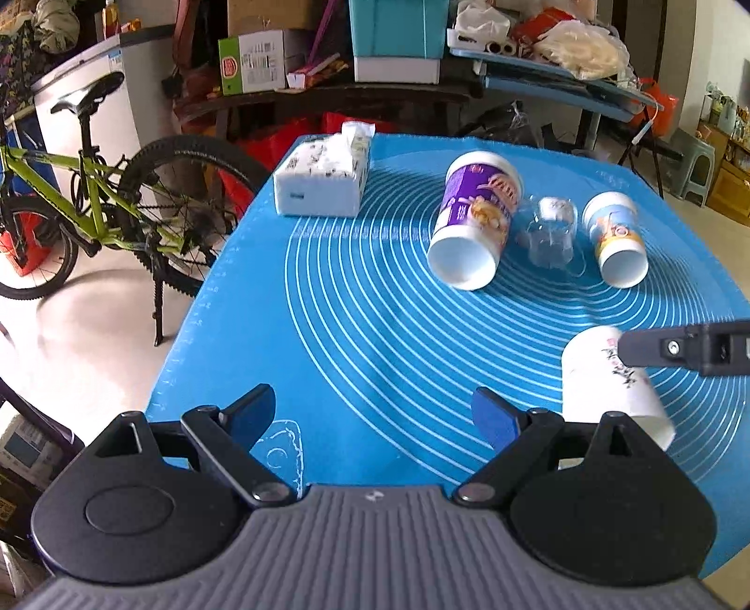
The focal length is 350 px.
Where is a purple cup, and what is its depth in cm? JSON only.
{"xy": [474, 225], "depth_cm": 24.4}
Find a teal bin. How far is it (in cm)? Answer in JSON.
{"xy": [399, 37], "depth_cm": 79.9}
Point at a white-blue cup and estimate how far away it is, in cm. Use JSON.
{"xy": [616, 241], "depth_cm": 26.0}
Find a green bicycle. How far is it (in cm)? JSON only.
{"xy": [94, 187], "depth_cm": 60.3}
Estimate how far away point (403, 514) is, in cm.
5.4
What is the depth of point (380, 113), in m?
1.060
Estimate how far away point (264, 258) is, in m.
0.304
